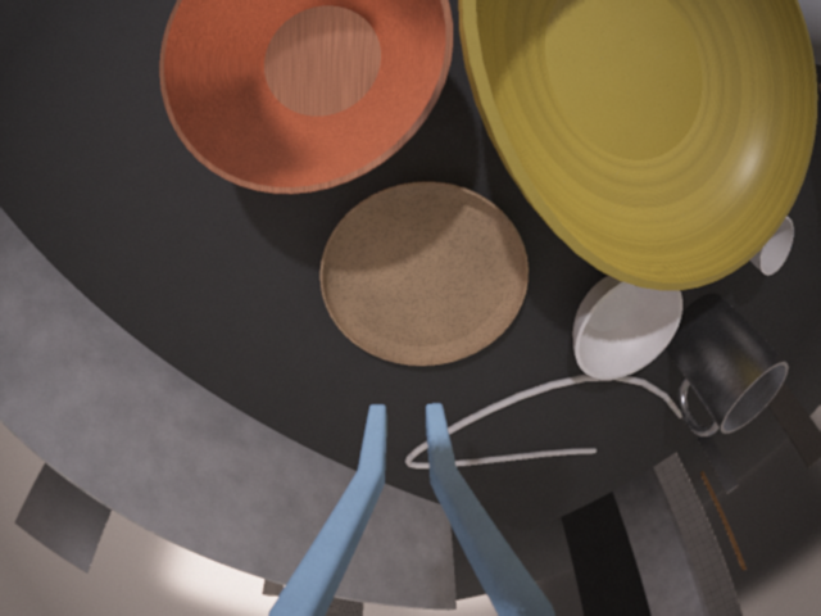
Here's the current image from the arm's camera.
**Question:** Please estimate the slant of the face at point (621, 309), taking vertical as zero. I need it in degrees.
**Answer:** 90

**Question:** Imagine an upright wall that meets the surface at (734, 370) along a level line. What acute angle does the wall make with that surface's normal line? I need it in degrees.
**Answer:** 90

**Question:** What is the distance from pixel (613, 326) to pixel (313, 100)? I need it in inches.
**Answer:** 11

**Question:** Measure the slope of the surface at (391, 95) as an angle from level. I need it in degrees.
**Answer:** 60

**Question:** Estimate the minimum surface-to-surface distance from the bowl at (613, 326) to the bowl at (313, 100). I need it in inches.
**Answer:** 6

